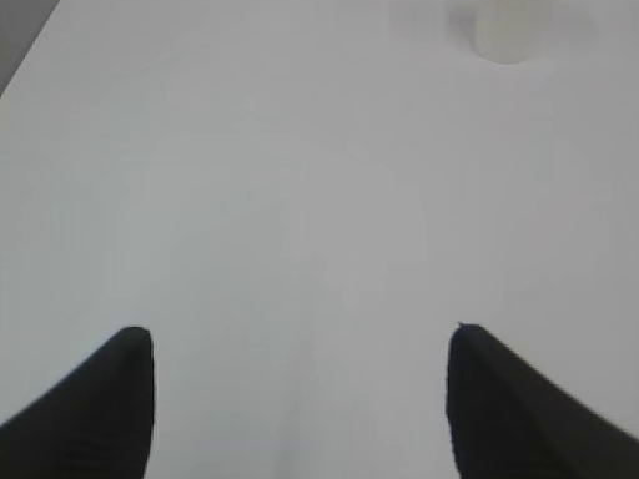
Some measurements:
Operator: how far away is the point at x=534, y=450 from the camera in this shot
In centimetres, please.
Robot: around 8.5 cm
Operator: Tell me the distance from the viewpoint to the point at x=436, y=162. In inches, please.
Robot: around 18.6 in
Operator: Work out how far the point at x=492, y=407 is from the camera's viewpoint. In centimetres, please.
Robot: around 9.9 cm
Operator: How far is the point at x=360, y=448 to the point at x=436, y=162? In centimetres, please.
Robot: around 22.5 cm
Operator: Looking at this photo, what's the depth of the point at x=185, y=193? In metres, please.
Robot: around 0.449 m
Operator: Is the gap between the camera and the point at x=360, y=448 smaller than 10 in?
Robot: nope
